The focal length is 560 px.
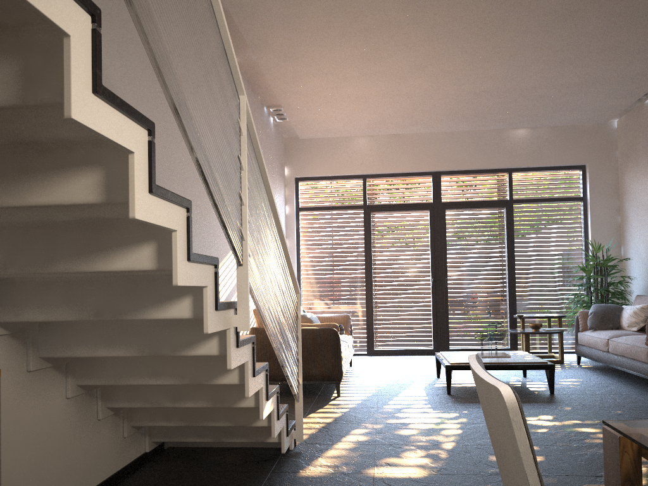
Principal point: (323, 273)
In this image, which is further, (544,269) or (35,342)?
(544,269)

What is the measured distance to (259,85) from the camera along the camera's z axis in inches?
266

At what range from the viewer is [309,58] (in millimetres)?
5705

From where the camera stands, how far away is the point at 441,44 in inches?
214

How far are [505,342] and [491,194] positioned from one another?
235 centimetres

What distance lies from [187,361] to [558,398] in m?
3.88

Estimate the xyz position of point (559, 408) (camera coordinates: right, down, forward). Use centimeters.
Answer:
(202, 116, 481)

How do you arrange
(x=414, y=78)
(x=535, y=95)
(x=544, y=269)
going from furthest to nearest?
(x=544, y=269) → (x=535, y=95) → (x=414, y=78)

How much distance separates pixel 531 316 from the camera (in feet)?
26.1

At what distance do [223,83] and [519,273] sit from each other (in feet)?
24.9

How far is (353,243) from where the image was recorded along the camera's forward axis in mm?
9091

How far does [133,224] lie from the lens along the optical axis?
1795 mm

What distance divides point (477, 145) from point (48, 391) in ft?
25.1

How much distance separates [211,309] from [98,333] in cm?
68

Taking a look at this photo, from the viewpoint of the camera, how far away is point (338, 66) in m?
5.91

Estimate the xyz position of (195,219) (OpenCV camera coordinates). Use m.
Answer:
(-1.06, -0.45, 4.63)

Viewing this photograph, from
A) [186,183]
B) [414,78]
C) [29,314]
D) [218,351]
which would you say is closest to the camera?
[29,314]

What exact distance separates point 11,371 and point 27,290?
40 cm

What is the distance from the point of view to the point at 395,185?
9.05 metres

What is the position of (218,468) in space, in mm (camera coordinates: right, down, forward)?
(-634, 1171, 3369)

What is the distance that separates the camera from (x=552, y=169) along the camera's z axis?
28.6 feet

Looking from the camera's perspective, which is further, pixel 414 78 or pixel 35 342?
pixel 414 78

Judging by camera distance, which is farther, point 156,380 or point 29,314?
point 156,380
